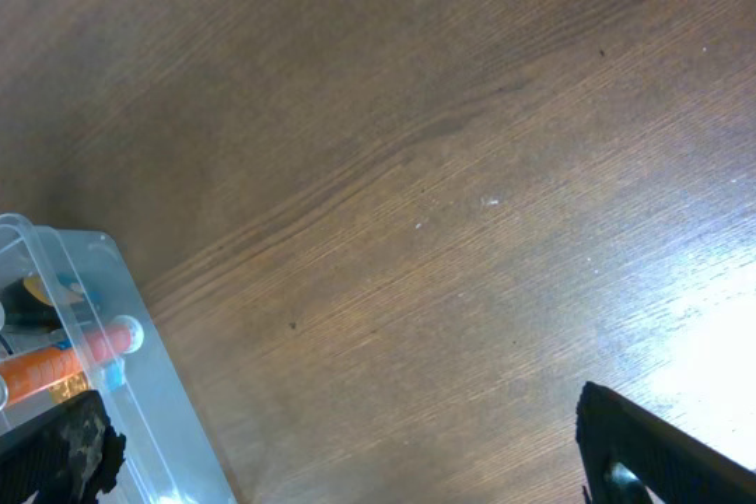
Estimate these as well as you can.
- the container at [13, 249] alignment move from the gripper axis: Left by 0.241 m / down by 0.072 m.
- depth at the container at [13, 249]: 0.346 m.
